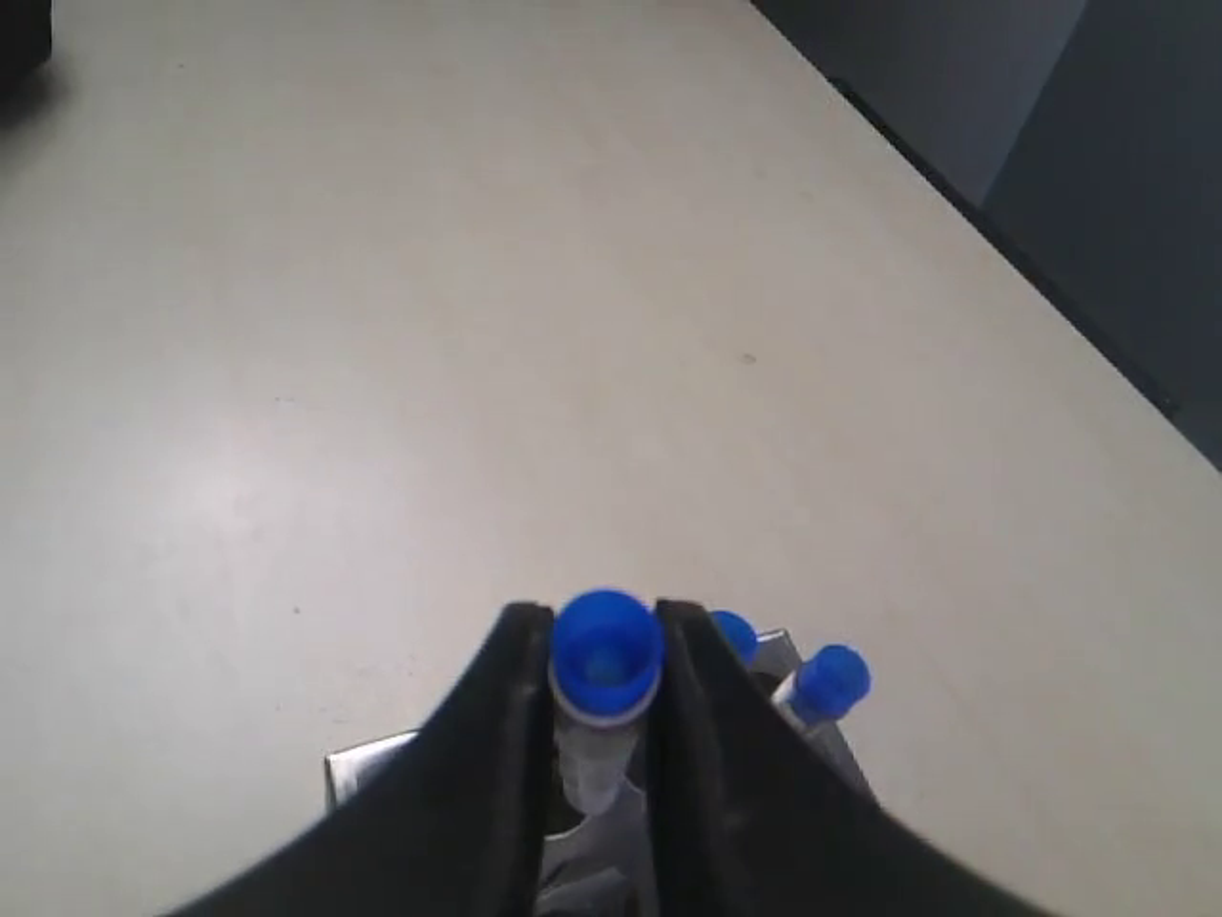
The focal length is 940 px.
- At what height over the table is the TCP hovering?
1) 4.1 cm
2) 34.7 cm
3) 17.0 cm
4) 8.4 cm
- 3) 17.0 cm
